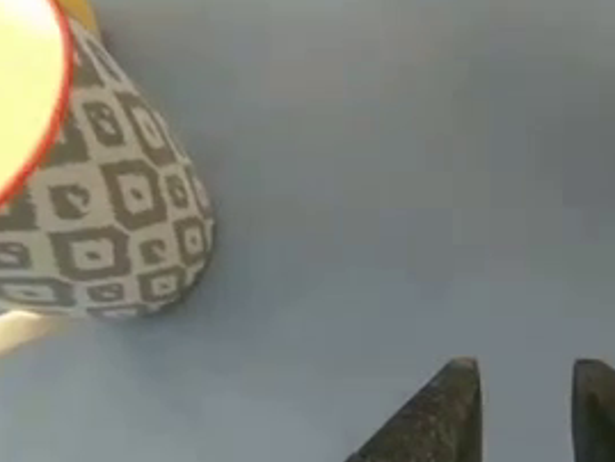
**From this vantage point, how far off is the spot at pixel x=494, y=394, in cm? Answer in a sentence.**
The spot at pixel x=494, y=394 lies at roughly 24.0 cm from the camera.

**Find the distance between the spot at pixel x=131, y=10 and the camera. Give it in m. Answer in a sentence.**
From the viewpoint of this photo, the spot at pixel x=131, y=10 is 0.340 m away.

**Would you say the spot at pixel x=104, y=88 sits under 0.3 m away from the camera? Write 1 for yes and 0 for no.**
1

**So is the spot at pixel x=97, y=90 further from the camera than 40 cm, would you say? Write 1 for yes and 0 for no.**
0

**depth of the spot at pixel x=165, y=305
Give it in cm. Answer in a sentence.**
The z-distance from the camera to the spot at pixel x=165, y=305 is 28.7 cm.

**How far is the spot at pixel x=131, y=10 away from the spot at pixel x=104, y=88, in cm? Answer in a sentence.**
The spot at pixel x=131, y=10 and the spot at pixel x=104, y=88 are 14.7 cm apart.

